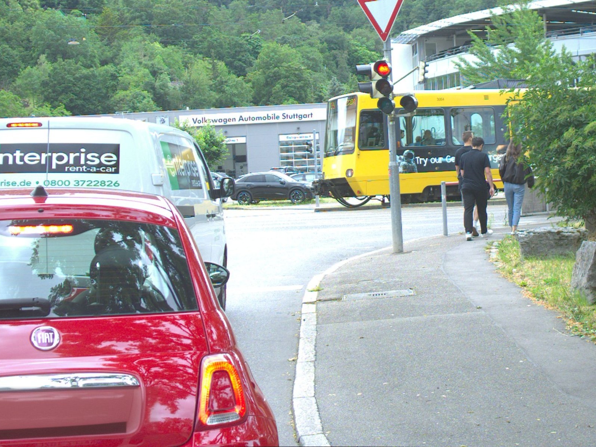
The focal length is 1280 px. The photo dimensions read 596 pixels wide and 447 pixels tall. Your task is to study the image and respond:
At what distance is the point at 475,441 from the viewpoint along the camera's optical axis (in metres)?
6.90

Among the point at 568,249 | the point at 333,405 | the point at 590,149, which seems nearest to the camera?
the point at 333,405

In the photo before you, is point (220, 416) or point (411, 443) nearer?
point (220, 416)

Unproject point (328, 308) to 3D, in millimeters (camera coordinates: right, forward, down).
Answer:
(317, 13385, 886)

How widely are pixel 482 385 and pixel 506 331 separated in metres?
2.13

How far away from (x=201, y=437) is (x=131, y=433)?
23 cm

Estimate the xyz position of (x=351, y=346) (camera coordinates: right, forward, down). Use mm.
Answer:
(439, 10477, 1007)

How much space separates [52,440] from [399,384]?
4883 millimetres

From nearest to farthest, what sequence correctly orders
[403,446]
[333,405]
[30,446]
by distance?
[30,446]
[403,446]
[333,405]

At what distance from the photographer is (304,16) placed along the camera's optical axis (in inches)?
1422

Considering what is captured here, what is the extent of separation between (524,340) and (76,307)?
16.5 feet

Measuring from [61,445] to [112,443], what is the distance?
0.53 feet

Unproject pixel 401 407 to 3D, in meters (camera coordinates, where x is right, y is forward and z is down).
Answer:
(0.64, 7.87, 1.12)

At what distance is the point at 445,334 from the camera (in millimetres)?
10750

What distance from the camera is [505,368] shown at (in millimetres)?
9050

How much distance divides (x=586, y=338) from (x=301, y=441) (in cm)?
361

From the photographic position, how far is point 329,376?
9174mm

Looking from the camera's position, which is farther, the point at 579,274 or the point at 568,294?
the point at 579,274

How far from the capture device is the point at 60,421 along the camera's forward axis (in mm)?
4065

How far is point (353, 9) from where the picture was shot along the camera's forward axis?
64.8 ft

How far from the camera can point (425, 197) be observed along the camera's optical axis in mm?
37407

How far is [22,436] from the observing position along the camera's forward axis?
411 cm

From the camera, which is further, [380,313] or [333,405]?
[380,313]
